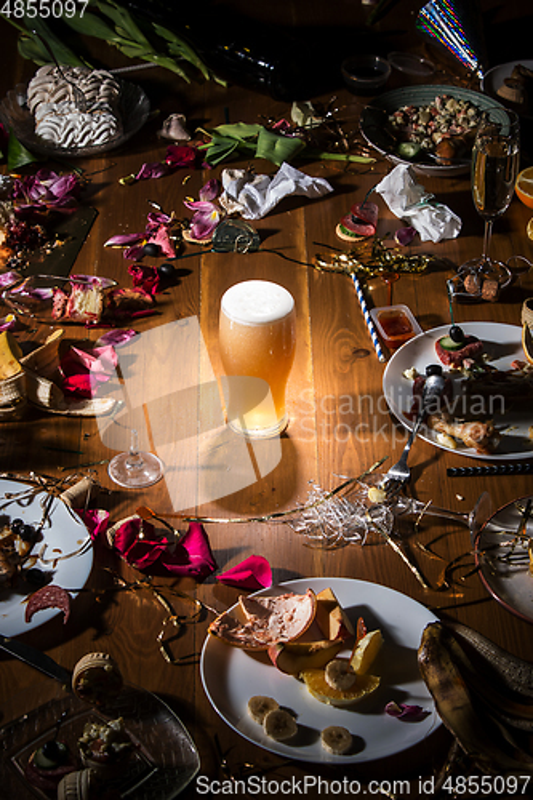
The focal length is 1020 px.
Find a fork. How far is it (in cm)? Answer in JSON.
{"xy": [426, 402], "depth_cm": 107.2}
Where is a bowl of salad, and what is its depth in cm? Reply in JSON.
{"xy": [426, 127], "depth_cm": 144.6}
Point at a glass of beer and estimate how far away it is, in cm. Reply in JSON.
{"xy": [256, 356], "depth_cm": 102.7}
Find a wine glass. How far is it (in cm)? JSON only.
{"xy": [493, 181], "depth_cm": 117.0}
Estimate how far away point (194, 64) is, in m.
1.661
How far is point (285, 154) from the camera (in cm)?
143.9
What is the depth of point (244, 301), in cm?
101.1
